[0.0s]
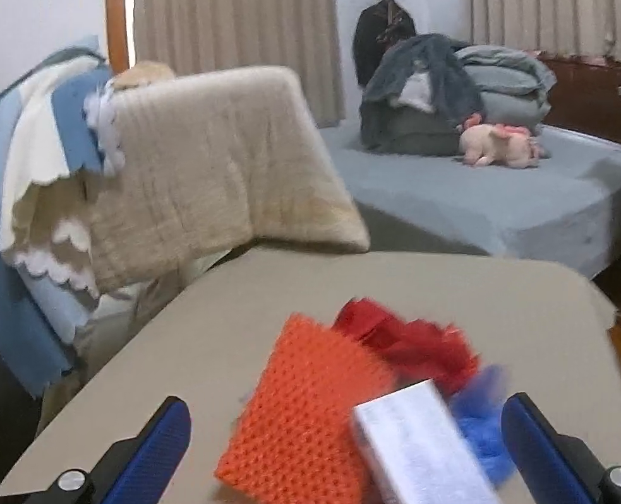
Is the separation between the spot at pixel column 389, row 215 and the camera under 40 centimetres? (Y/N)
N.
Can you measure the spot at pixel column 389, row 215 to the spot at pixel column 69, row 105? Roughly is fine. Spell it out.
Seventy-seven centimetres.
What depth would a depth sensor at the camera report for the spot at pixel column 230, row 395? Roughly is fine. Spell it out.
Thirty-six centimetres.
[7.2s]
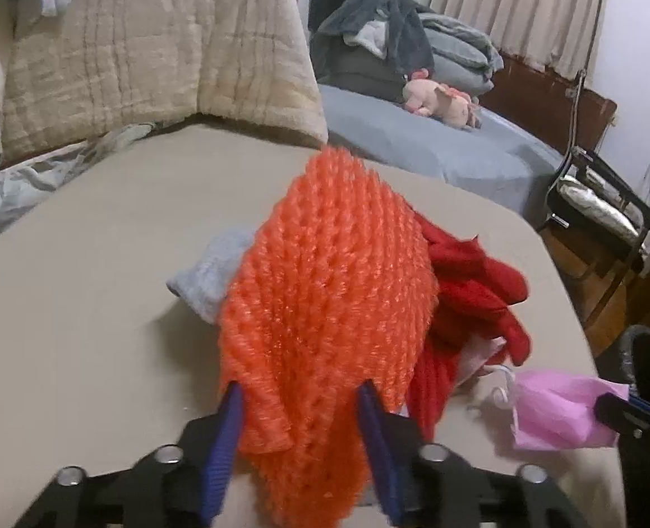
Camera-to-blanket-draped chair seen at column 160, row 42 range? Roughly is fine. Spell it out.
Thirty-one centimetres.
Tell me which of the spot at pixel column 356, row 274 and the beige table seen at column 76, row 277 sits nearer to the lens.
The spot at pixel column 356, row 274.
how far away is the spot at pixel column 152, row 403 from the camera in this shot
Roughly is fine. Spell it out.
Fifteen centimetres.
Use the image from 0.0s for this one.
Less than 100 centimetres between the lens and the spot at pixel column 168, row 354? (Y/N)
Y.
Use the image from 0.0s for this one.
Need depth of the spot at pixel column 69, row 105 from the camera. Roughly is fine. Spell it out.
Forty centimetres.
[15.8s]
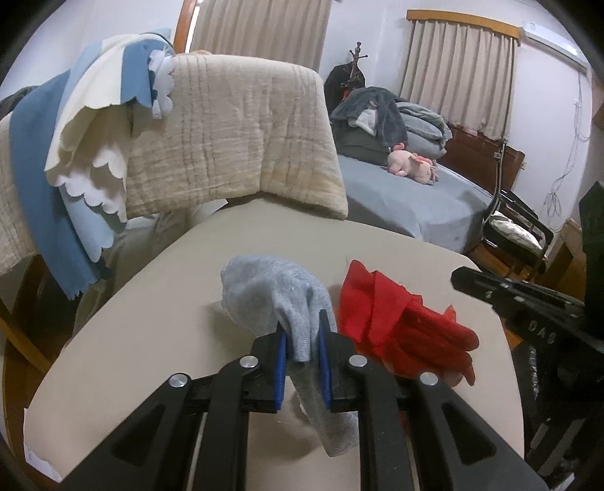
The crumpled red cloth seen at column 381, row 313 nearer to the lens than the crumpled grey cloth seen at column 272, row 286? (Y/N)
N.
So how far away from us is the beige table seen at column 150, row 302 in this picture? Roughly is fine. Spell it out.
Twenty-three centimetres.
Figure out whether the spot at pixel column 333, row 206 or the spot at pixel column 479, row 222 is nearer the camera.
The spot at pixel column 333, row 206.
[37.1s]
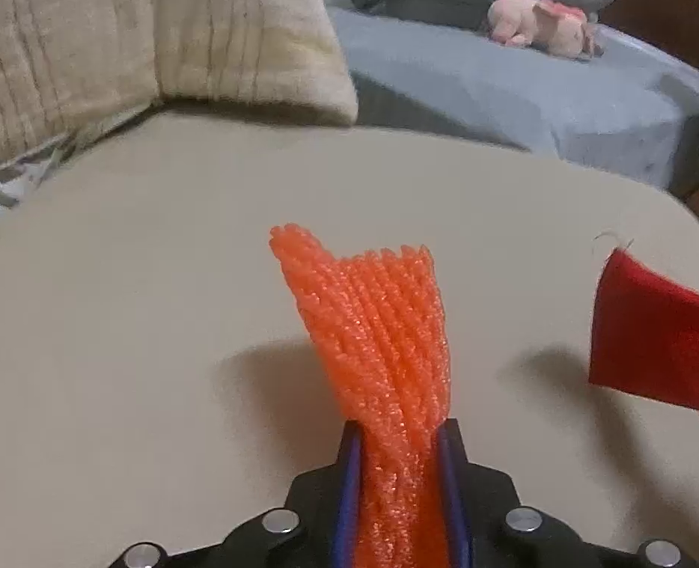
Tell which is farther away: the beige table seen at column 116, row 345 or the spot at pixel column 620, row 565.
The beige table seen at column 116, row 345.
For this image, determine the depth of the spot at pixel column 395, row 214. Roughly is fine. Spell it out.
Twenty-nine centimetres.
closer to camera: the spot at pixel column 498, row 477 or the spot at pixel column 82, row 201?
The spot at pixel column 498, row 477.
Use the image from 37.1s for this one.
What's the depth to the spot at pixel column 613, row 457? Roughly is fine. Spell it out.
Seventeen centimetres.
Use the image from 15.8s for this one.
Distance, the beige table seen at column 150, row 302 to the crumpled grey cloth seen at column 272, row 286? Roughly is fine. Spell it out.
Twenty-one centimetres.
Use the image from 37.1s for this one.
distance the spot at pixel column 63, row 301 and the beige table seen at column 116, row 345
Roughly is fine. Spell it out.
Five centimetres.
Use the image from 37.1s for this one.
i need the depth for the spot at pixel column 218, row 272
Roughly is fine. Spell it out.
Twenty-four centimetres.
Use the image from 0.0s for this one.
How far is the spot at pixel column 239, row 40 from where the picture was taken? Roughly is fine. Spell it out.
Two hundred twenty-seven centimetres.
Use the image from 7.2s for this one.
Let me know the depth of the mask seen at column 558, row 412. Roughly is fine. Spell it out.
Fifteen centimetres.
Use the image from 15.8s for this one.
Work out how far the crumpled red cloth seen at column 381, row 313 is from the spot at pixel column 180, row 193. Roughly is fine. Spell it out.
Thirty-five centimetres.
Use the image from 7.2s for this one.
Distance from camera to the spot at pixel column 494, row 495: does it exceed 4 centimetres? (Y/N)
Y.
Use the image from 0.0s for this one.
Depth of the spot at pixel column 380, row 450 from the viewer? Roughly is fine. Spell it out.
Twenty centimetres.
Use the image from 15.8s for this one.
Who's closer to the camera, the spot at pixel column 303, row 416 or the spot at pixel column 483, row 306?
The spot at pixel column 303, row 416.
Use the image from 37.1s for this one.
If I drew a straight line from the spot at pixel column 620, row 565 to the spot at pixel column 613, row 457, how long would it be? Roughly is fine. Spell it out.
Thirteen centimetres.
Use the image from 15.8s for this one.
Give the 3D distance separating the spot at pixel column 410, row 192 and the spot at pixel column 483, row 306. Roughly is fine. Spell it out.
Sixty-nine centimetres.
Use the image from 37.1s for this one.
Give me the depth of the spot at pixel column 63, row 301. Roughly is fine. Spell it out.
Twenty-two centimetres.
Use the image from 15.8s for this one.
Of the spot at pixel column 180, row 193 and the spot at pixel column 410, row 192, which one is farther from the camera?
The spot at pixel column 410, row 192.
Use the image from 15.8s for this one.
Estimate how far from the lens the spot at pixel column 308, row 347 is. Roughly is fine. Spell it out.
Nine centimetres.
